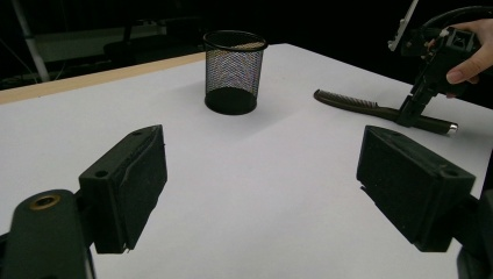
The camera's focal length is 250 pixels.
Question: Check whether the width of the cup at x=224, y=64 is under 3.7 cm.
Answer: No

